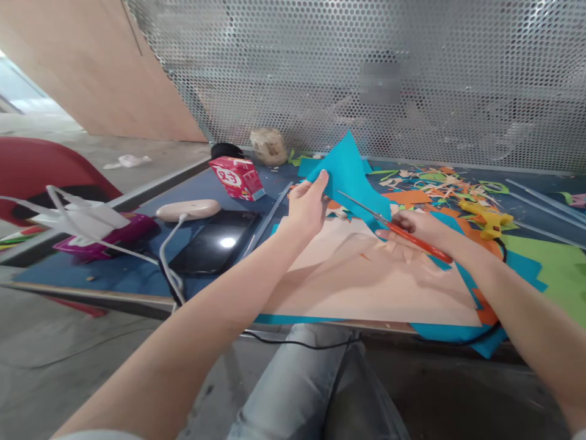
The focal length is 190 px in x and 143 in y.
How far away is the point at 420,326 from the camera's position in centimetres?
20.0

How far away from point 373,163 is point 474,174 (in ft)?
1.035

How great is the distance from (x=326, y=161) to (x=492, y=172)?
611 millimetres

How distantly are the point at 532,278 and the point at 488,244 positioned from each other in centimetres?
8.6

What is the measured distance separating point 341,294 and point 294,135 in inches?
23.50

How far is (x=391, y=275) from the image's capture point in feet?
0.828

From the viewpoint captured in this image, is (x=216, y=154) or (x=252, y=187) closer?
(x=252, y=187)

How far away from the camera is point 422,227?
8.49 inches

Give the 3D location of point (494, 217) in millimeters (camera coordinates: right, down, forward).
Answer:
(388, -6, 283)

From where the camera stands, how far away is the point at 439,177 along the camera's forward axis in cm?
44.0

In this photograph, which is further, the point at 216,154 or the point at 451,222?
the point at 216,154

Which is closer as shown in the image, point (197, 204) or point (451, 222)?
point (451, 222)

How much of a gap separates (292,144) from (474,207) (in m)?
0.559

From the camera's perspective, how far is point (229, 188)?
467 millimetres

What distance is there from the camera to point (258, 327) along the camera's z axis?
39.65 inches

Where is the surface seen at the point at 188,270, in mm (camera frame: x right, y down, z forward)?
(-140, 94, 334)

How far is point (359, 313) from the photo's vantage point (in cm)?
22.7

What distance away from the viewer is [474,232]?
0.283m

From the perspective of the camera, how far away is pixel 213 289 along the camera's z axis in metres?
0.241

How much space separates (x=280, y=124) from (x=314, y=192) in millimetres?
497

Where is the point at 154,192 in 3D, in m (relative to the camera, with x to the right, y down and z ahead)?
(-0.319, -0.091, 0.592)
